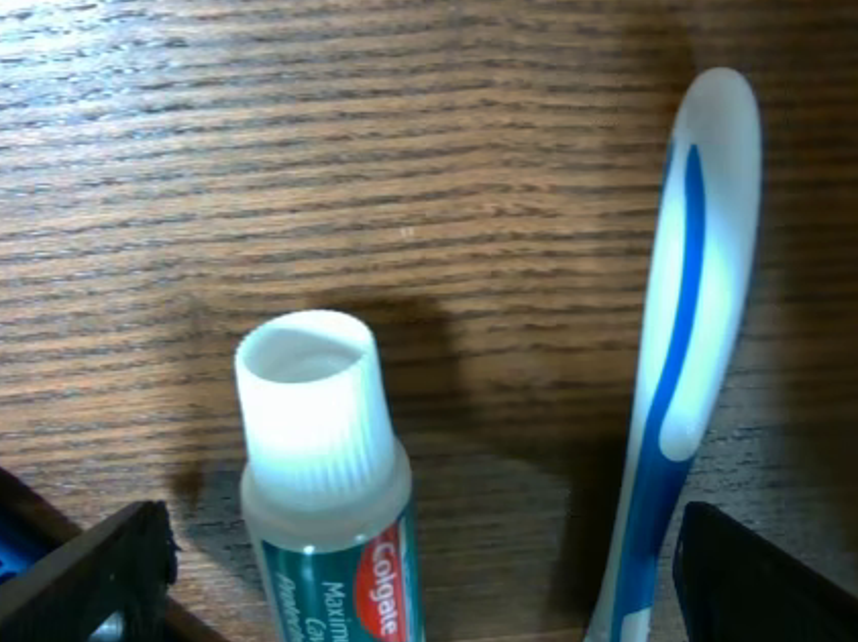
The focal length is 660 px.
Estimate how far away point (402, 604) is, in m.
0.090
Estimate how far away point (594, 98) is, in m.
0.078
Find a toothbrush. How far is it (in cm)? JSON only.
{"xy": [704, 245], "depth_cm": 7.5}
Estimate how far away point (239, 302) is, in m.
0.088
